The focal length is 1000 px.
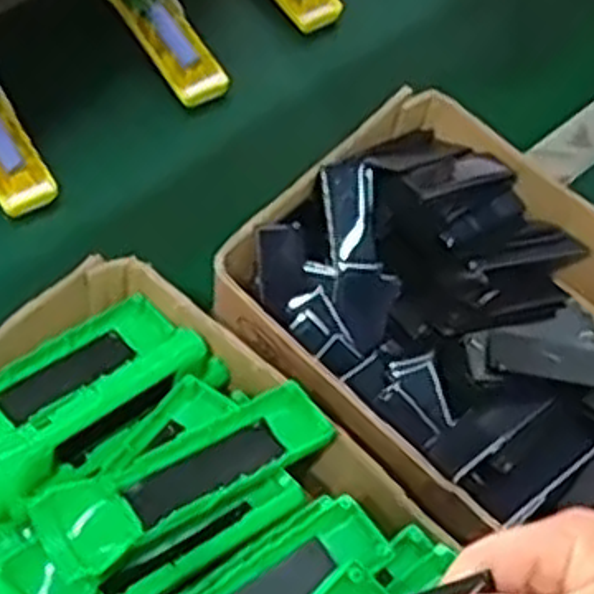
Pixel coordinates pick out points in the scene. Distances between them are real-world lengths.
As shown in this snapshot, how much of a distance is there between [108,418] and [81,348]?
0.217 ft

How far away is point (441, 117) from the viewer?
0.72 m

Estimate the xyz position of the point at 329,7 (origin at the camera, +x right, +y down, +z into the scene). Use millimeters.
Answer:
(27, -248, 874)

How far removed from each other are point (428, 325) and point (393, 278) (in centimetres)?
3.9

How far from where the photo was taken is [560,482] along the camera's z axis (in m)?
0.59

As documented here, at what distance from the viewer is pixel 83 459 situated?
54.1 centimetres

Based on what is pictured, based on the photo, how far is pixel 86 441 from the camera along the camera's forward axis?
0.56 m

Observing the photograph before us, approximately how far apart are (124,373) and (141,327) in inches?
2.28

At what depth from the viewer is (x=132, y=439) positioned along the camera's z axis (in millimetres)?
559

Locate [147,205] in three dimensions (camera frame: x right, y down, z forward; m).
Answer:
(-0.116, -0.071, 0.783)

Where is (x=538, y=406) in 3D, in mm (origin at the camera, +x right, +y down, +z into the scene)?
(147, 67, 609)

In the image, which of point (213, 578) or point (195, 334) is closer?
point (213, 578)

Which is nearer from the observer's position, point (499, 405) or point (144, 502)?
point (144, 502)

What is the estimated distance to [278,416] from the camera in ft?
1.86

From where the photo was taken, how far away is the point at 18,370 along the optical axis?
59.5 cm

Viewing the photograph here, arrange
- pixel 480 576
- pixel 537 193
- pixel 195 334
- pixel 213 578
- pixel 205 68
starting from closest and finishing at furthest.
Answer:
pixel 480 576 < pixel 213 578 < pixel 195 334 < pixel 537 193 < pixel 205 68

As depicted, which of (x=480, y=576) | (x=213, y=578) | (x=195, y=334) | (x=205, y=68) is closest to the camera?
(x=480, y=576)

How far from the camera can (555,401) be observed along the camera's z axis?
0.61 meters

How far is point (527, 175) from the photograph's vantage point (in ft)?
2.28

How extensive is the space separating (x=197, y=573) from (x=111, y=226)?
1.107ft

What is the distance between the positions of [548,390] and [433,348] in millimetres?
74

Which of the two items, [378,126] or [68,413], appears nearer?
[68,413]

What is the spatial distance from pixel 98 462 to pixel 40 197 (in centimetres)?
27.0
